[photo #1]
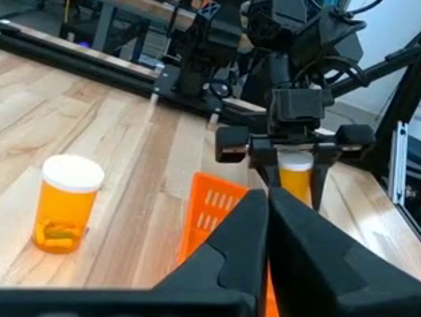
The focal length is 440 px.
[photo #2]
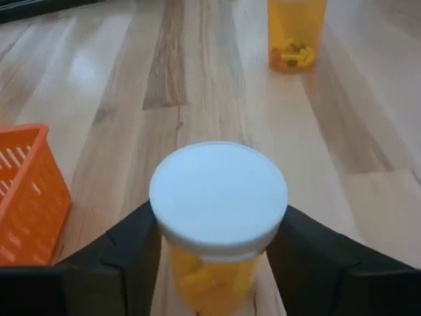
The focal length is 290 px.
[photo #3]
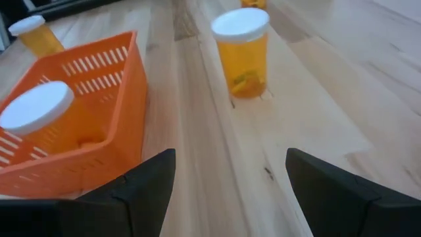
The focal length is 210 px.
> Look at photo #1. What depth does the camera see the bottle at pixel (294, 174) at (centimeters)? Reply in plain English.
I'd estimate 49.8 cm.
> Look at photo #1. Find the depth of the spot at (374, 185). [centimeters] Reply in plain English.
74.9 cm.
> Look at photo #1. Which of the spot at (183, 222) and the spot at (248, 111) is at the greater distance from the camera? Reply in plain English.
I think the spot at (248, 111).
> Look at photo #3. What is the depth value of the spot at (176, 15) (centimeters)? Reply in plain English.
Around 37.8 cm.
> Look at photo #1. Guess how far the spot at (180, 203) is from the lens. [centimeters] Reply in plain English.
It's 48.9 cm away.
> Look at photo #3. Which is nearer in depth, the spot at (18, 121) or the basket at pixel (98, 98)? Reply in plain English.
The spot at (18, 121) is closer to the camera.
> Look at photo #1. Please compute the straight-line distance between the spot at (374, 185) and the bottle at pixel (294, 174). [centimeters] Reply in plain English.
~31.5 cm
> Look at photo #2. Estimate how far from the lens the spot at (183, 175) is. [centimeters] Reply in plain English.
Estimated at 10.0 cm.
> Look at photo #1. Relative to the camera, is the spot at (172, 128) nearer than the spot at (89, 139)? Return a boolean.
False
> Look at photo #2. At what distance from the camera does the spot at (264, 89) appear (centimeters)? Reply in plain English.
Approximately 23.6 cm.
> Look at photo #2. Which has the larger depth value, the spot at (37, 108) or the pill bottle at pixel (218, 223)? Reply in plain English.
I'd go with the spot at (37, 108).
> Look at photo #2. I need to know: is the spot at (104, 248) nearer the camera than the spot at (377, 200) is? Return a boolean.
True
